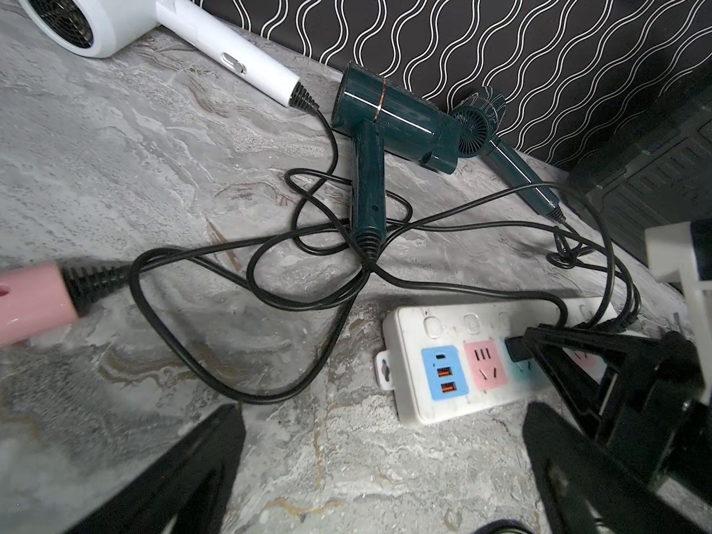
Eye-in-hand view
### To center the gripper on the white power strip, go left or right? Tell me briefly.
Confirmed: right.

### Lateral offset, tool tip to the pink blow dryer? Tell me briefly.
Probably 16.8 cm left.

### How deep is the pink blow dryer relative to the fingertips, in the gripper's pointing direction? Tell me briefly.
The pink blow dryer: 5.4 cm.

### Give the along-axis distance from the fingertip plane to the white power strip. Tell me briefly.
Looks like 10.2 cm.

